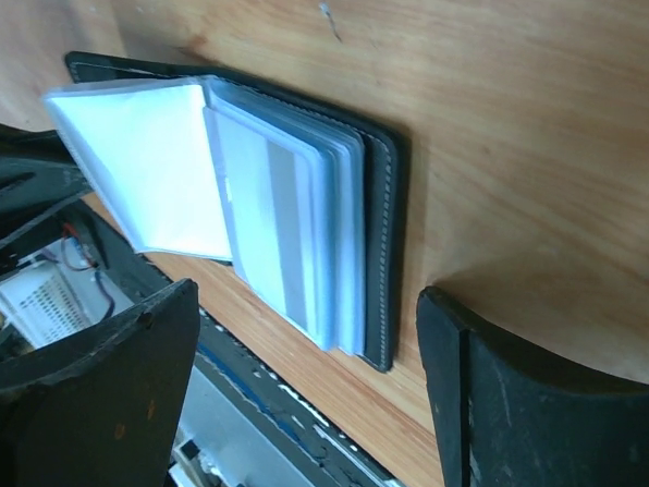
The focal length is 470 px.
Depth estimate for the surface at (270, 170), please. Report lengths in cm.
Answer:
14.8 centimeters.
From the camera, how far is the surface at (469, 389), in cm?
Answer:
9.5 centimeters.
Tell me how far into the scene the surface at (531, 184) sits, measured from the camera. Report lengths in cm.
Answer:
10.4 centimeters.
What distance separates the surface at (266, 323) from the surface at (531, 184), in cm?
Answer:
19.0 centimeters.
